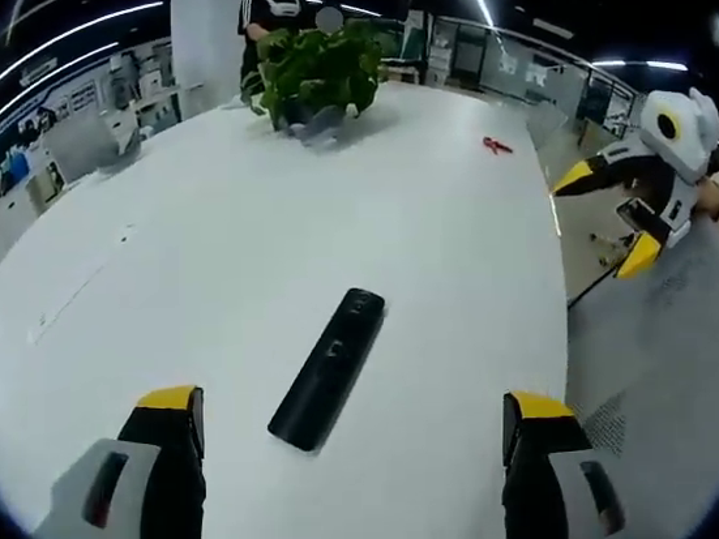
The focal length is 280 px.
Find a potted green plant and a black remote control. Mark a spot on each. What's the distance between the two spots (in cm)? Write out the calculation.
Potted green plant: pixel (313, 77), depth ≈ 50.4 cm
Black remote control: pixel (328, 368), depth ≈ 19.7 cm
Offset in the image plane ≈ 48.3 cm
Depth offset = 50.4 - 19.7 = 30.7 cm
Distance = √(offset in the image plane² + depth offset²) = √(48.3² + 30.7²) = 57.2 cm
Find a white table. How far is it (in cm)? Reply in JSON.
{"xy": [251, 234], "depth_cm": 32.7}
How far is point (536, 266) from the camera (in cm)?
30.3
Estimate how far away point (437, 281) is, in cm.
28.3
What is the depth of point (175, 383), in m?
0.184
